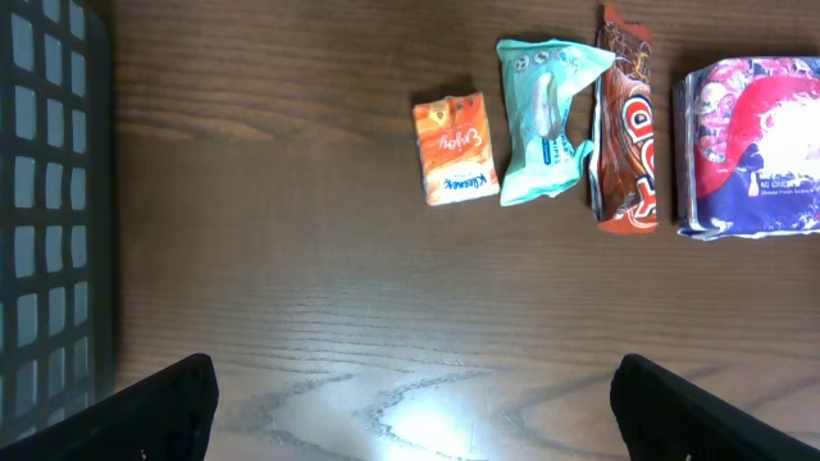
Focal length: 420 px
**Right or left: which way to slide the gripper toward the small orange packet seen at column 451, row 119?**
right

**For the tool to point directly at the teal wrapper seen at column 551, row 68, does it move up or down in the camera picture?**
up

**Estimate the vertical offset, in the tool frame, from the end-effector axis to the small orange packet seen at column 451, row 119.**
up 1.3 cm

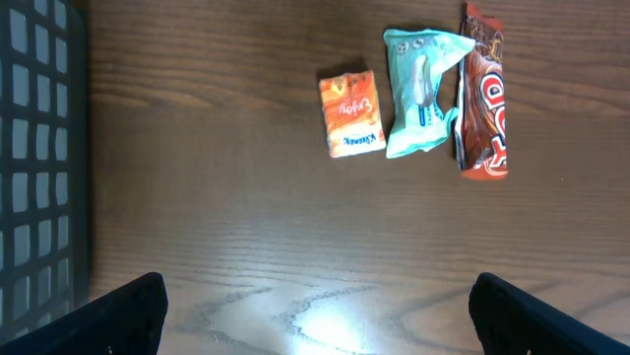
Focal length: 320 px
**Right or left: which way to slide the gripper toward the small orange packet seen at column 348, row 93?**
right

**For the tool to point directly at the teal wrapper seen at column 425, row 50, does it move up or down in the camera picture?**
up

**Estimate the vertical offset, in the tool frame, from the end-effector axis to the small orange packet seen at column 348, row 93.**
up 1.3 cm

